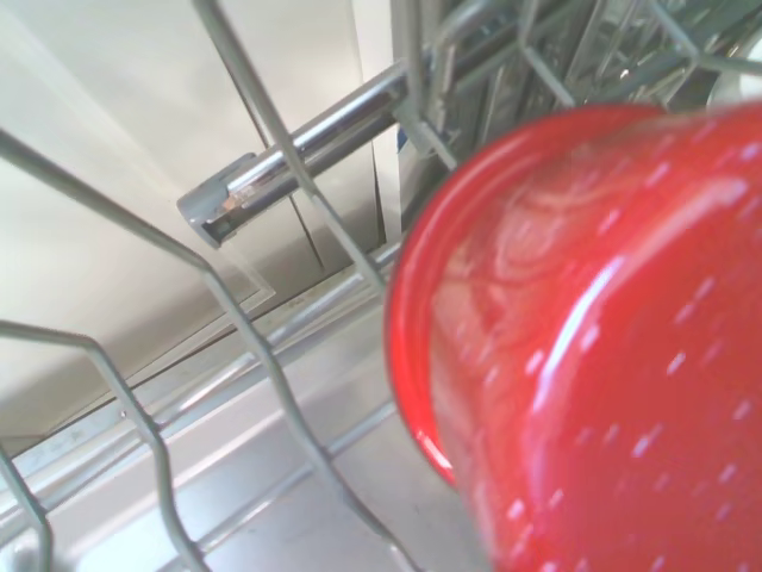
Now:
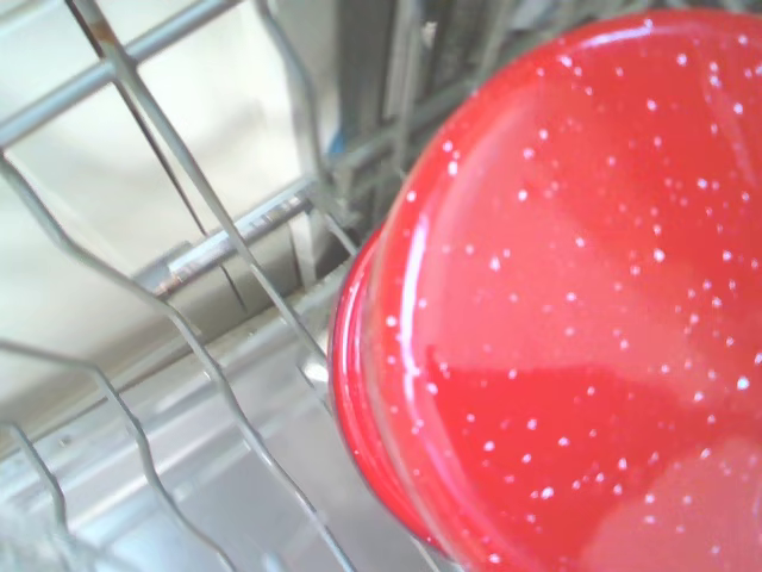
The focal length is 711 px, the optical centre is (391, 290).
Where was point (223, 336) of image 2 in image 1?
[298, 296]
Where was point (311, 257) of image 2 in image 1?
[398, 206]
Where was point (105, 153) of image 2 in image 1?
[148, 45]
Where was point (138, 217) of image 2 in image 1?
[197, 142]
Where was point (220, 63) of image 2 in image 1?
out of view
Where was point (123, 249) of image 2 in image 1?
[181, 185]
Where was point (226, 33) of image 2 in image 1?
out of view
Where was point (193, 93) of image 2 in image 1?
out of view
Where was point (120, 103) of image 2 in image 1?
out of view
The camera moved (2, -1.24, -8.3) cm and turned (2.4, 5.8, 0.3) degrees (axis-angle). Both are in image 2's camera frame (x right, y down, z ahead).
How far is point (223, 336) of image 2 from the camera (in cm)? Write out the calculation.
Same point in image 1: (298, 296)
Lens distortion: small
Corrected for the turn = (298, 296) rotated by (-2.4, -5.8, -0.3) degrees = (223, 327)
Parallax in y = 327 − 336 = -9 px, too small to triangulate
Depth ≈ 59.9 cm
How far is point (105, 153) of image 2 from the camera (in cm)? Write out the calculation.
Same point in image 1: (148, 45)
Lens distortion: small
Corrected for the turn = (148, 45) rotated by (-2.4, -5.8, -0.3) degrees = (67, 70)
Parallax in y = 70 − 153 = -83 px
Pixels from centre = 70 − 290 = -220 px
Depth = (focal length × move down − pixels from centre × move ahead) ÷ parallax = (711 × (-1.24) − (-220) × (-8.3)) ÷ (-83) = (-881.64 − 1826) ÷ (-83) = -2707.64 ÷ (-83) = 32.6 cm
